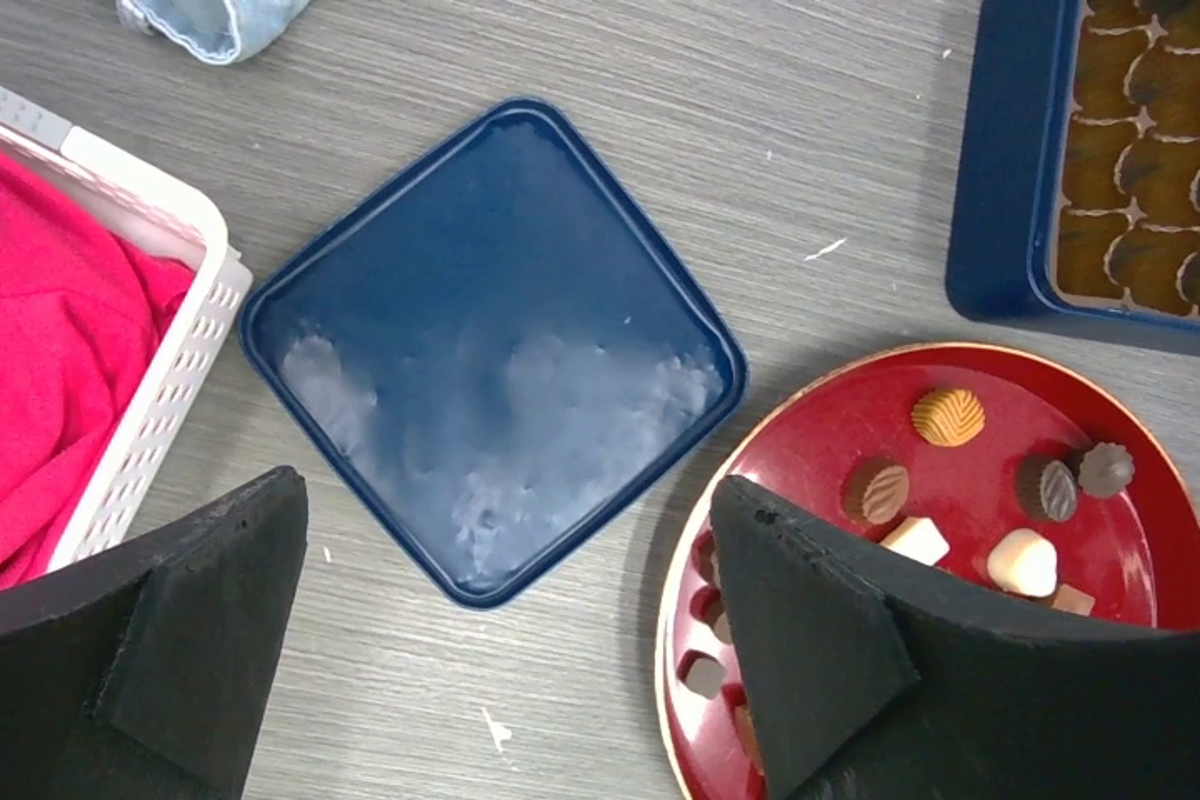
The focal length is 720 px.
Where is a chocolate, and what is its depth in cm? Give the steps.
Location: (879, 484)
Endpoints: (869, 522), (885, 459)
Apparent span = √((885 - 869)² + (522 - 459)²) = 65 px
Real span ≈ 3.3 cm
Distance = focal length × real span / apparent span = 720 × 3.3 / 65 = 36.6 cm
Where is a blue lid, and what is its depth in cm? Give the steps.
Location: (490, 349)
Endpoints: (372, 196), (623, 507)
Apparent span = √((623 - 372)² + (507 - 196)²) = 400 px
Real span ≈ 19.1 cm
Distance = focal length × real span / apparent span = 720 × 19.1 / 400 = 34.4 cm
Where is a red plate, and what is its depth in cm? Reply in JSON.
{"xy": [1134, 550], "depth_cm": 38.9}
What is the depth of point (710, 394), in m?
0.360
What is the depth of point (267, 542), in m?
0.126
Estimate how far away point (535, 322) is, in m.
0.349
